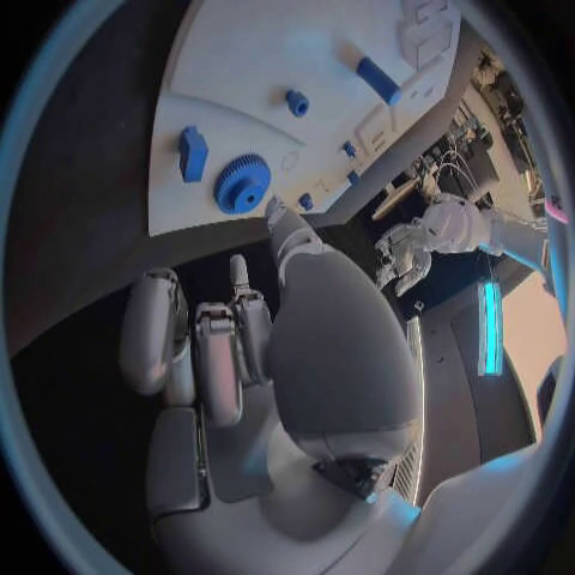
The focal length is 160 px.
Operator: How much more distant than the spot at <173, 221> is the spot at <340, 139>?
Robot: Roughly 39mm.
Operator: How much more distant than the spot at <242, 115> is the spot at <151, 243>?
Robot: Roughly 49mm.
Operator: How much more distant than the spot at <164, 133> is the spot at <200, 252>?
Robot: Roughly 152mm.
Operator: How far does the spot at <241, 120> lie from the point of view of this shot?
Robot: Roughly 92mm.
Operator: Now find how far the spot at <241, 120> is from the spot at <173, 221>.
Robot: Roughly 99mm.
